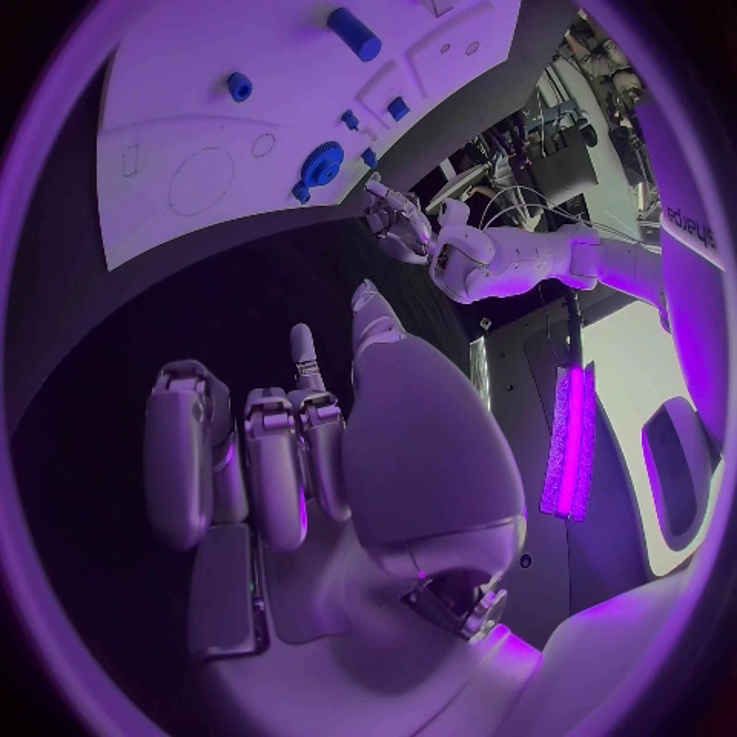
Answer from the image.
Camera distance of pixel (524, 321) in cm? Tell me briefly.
Approximately 199.5 cm.
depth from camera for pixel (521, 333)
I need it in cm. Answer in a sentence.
It's about 192.9 cm away.
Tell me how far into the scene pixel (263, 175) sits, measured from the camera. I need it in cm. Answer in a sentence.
I'd estimate 16.9 cm.
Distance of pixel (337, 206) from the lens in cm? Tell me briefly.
Approximately 39.2 cm.
